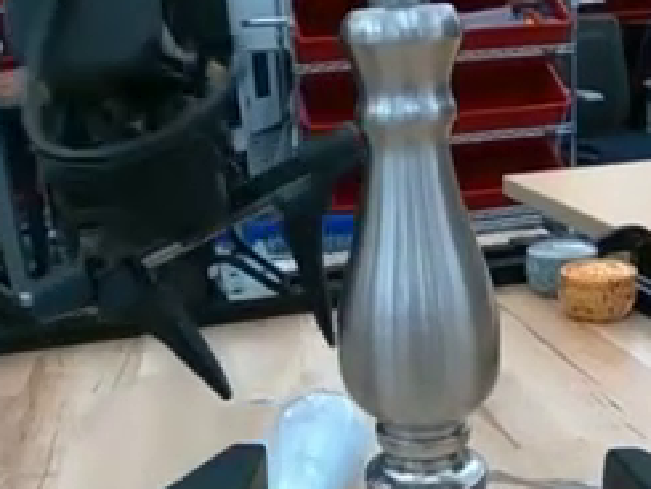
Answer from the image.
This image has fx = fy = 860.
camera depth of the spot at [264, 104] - 3.7 metres.
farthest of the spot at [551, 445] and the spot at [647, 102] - The spot at [647, 102].
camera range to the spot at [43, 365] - 0.7 metres.
